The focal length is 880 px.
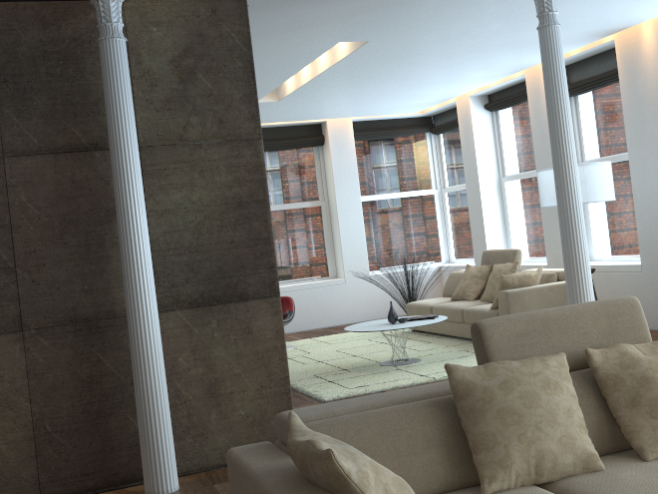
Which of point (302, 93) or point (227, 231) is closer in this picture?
point (227, 231)

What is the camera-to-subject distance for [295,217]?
1309 cm

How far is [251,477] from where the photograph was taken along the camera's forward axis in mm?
2999

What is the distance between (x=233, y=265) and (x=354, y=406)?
2335 millimetres

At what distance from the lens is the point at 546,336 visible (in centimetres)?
354

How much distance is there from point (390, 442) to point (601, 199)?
216 inches

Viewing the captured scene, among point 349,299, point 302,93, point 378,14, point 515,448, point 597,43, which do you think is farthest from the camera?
point 349,299

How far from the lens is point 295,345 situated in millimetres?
11050

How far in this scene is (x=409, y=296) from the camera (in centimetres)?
1197

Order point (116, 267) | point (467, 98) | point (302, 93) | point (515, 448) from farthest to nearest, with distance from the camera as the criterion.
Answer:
point (467, 98) > point (302, 93) > point (116, 267) > point (515, 448)

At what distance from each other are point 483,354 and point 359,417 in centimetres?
59

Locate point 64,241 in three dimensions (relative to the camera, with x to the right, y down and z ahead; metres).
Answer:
(-1.55, -0.04, 5.22)

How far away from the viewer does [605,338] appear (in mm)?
3618

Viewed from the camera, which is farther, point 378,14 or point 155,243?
point 378,14

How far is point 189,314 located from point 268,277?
54 cm

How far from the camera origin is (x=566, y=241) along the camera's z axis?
602 centimetres

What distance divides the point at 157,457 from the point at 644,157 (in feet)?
19.3

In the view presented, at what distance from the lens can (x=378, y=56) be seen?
8462mm

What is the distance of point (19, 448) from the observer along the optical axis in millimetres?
5117

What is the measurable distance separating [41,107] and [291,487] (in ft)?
10.8

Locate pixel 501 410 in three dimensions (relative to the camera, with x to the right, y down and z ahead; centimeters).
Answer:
(62, 59, 318)

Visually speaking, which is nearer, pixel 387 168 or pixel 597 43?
pixel 597 43

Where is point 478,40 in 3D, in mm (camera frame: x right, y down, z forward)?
(1400, -1938, 8214)
